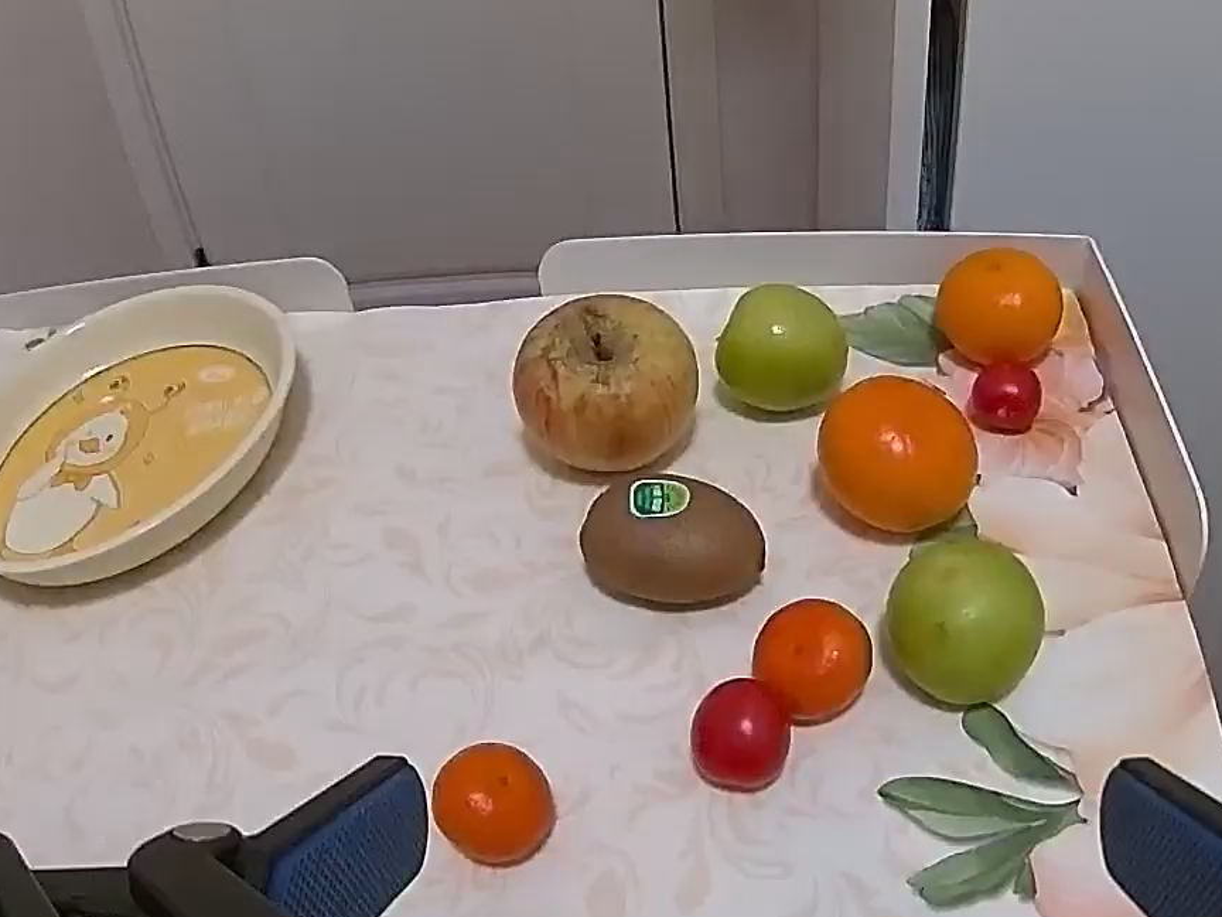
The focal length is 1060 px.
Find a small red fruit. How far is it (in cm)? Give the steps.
Pixel: (737, 723)
Edges: (740, 678), (740, 790)
Size in the image = 790 - 678 = 112 px
Physical size ≈ 3.5 cm
Depth = focal length × physical size / size in the image = 1060 × 3.5 / 112 = 33.1 cm
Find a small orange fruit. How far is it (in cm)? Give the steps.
Pixel: (996, 296)
Edges: (935, 306), (1062, 306)
Size in the image = 1062 - 935 = 127 px
Physical size ≈ 5.7 cm
Depth = focal length × physical size / size in the image = 1060 × 5.7 / 127 = 47.6 cm
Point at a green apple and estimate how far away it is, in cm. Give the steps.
Pixel: (784, 353)
Edges: (755, 407), (812, 293)
Size in the image = √((812 - 755)² + (407 - 293)²) = 127 px
Physical size ≈ 5.3 cm
Depth = focal length × physical size / size in the image = 1060 × 5.3 / 127 = 44.2 cm
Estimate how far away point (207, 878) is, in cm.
7.7
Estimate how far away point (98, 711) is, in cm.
34.6
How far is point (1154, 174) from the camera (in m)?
0.54
